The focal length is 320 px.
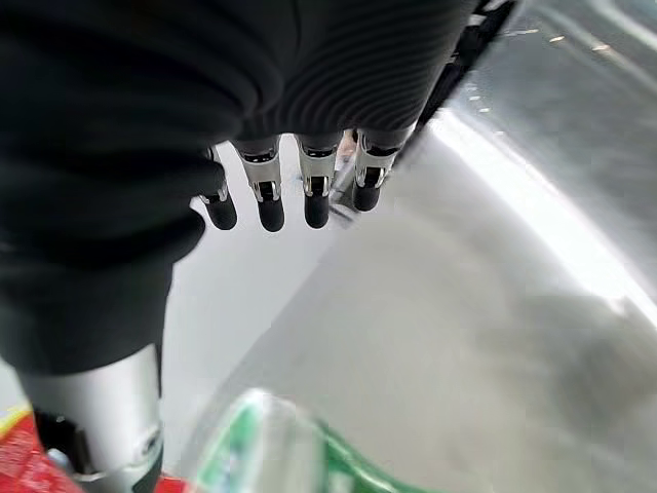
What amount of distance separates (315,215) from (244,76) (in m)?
0.143

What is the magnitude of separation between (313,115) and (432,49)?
0.089ft

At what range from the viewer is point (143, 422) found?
0.221 ft

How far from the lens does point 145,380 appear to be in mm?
65

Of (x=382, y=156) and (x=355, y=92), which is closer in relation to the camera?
(x=355, y=92)

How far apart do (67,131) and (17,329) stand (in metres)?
0.032

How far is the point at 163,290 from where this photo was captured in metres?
0.061

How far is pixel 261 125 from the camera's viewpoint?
0.076 m

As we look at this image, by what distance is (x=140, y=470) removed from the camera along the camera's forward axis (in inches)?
2.76

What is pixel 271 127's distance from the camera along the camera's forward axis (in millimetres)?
77

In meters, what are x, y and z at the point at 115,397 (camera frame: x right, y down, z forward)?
(-0.037, 0.026, 0.061)

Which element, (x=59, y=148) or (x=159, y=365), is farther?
(x=159, y=365)

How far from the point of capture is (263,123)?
0.075 metres

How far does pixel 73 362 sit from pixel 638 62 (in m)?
0.411

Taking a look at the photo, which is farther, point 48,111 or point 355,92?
point 355,92

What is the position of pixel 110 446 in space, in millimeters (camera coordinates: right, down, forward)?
(-40, 36, 64)

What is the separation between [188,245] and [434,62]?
0.061m

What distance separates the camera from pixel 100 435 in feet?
0.203

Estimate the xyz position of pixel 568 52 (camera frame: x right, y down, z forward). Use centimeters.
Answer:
(24.2, -19.9, 30.5)

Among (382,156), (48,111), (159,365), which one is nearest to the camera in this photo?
(48,111)

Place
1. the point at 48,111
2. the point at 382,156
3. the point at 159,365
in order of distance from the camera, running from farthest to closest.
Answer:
the point at 382,156, the point at 159,365, the point at 48,111

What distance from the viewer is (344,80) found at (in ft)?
0.218
